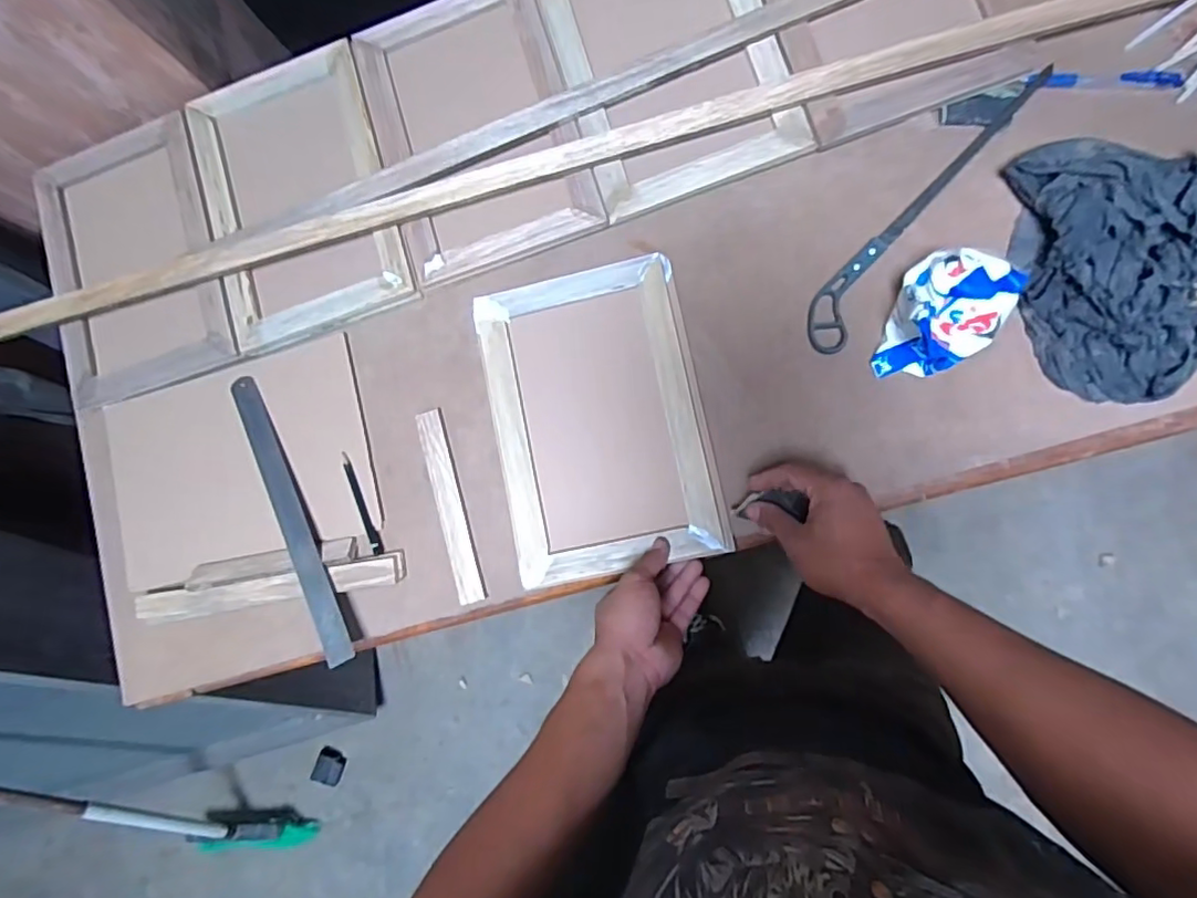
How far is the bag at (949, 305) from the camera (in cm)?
55.0
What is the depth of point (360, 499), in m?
0.655
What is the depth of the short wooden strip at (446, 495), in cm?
64.2
